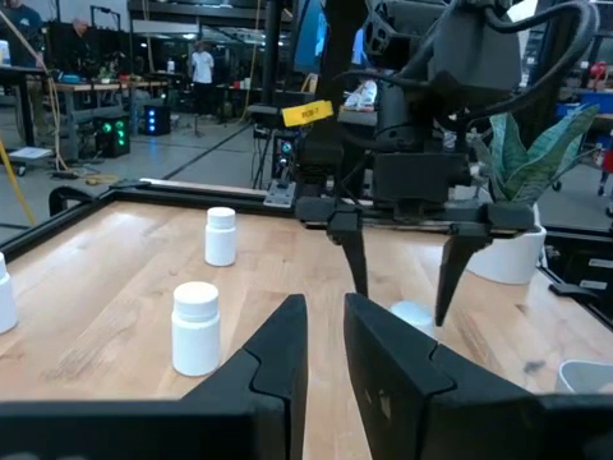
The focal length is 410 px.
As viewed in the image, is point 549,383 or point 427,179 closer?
point 427,179

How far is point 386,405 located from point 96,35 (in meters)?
4.497

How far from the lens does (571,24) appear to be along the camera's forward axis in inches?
25.28

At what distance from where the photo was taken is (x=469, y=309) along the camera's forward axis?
0.501 m

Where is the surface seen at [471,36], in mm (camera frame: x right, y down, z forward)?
(108, -127, 278)

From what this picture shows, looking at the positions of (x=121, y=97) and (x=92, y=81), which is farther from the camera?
(x=121, y=97)

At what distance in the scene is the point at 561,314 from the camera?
1.701 ft

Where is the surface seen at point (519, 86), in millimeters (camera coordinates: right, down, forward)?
(144, -97, 287)

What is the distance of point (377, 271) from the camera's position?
57.6cm

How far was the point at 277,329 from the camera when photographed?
3.27 inches

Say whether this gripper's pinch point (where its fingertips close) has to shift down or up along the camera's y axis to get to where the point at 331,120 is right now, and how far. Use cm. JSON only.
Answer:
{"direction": "up", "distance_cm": 20.0}

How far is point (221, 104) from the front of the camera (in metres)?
4.421

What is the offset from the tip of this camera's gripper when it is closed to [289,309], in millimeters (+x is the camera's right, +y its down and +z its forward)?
(-8, -2, -15)

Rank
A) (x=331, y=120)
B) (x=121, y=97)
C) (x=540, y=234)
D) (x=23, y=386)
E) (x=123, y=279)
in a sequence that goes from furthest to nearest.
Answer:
(x=121, y=97) → (x=331, y=120) → (x=540, y=234) → (x=123, y=279) → (x=23, y=386)

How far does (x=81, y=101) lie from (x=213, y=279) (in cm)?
392.8

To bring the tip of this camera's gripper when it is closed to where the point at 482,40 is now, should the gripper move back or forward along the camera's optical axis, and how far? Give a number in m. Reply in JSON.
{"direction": "forward", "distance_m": 0.169}

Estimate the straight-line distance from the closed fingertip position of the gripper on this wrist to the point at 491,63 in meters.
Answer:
0.242

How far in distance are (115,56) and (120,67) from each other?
0.103 m

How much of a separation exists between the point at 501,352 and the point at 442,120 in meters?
0.249

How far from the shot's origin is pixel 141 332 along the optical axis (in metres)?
0.388

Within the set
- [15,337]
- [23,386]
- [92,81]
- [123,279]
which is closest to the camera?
[23,386]

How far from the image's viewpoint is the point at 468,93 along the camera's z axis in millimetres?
280

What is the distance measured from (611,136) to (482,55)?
15.209 ft

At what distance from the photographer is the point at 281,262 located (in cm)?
57.3

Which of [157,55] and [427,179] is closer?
[427,179]

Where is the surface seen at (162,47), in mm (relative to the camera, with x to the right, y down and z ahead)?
(-1482, -1873, 4177)

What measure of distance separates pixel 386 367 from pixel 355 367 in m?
0.020
